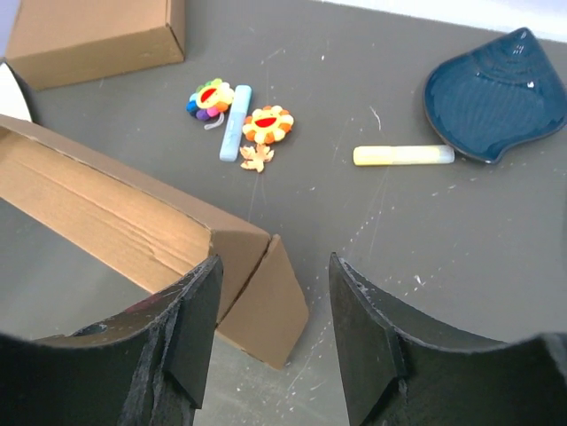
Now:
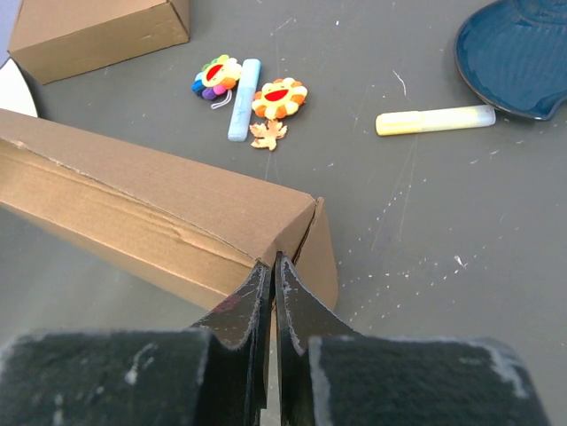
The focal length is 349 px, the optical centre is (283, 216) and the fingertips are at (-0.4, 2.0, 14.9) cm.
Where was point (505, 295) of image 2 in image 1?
[454, 310]
